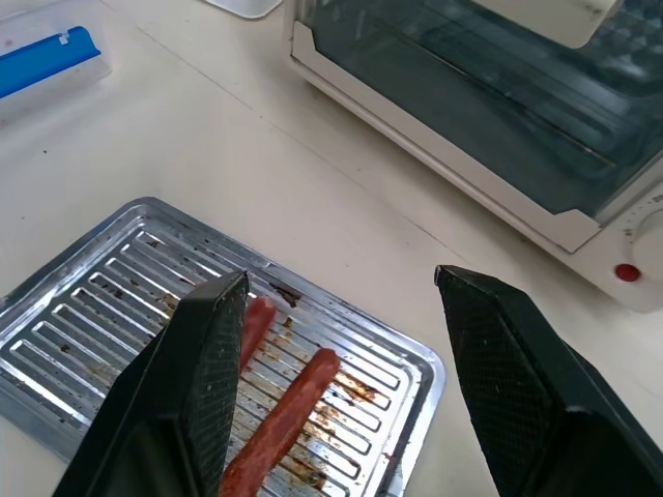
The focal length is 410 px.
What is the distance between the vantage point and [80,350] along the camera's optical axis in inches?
8.50

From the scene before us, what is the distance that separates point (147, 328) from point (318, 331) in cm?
9.6

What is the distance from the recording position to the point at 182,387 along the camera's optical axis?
0.199 ft

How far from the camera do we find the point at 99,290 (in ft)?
0.770

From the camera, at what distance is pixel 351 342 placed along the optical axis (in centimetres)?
23.9

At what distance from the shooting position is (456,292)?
9.3 centimetres

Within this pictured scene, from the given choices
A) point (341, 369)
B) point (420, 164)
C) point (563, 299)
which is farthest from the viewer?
point (420, 164)

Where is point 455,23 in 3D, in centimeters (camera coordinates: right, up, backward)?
(8.0, 13.8, -24.8)

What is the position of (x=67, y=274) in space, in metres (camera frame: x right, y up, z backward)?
(-0.149, -0.015, -0.235)

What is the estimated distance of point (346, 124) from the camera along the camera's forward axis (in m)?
0.351

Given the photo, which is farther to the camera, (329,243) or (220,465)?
(329,243)

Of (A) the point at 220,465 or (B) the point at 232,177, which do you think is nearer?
(A) the point at 220,465

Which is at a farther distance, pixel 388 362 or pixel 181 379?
pixel 388 362

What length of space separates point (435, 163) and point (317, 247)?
108 millimetres

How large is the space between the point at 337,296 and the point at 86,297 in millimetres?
144

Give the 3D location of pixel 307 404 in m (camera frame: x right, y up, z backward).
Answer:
(-0.009, -0.079, -0.207)

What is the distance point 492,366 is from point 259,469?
15.6 cm

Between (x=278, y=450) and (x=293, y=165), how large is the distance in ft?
0.670

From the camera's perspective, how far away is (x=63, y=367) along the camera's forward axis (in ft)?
0.690

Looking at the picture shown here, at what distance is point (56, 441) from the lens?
19.1 centimetres

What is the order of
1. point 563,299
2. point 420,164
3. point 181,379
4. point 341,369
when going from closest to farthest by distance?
point 181,379 < point 341,369 < point 563,299 < point 420,164

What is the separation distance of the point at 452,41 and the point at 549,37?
0.097 m

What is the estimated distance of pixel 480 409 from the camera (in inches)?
3.11
